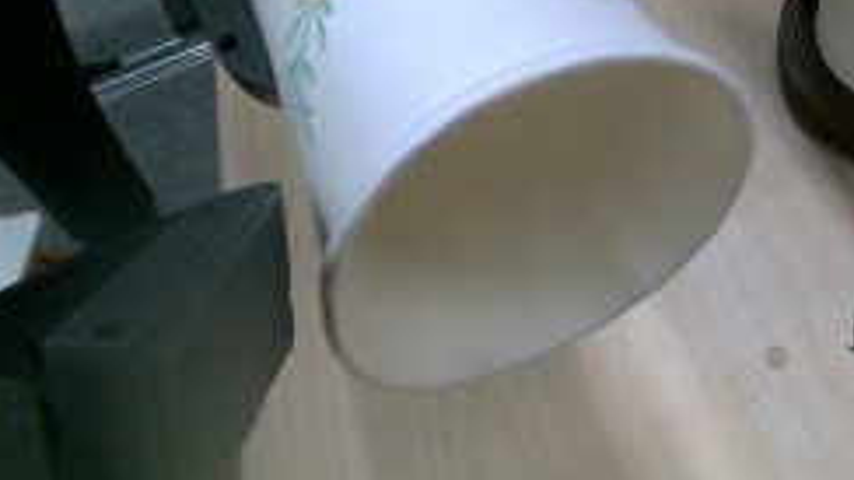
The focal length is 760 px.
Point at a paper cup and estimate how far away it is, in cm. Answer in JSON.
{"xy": [519, 54], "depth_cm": 8.2}
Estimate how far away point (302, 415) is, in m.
0.218
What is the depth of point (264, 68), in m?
0.130
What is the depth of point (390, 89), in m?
0.087
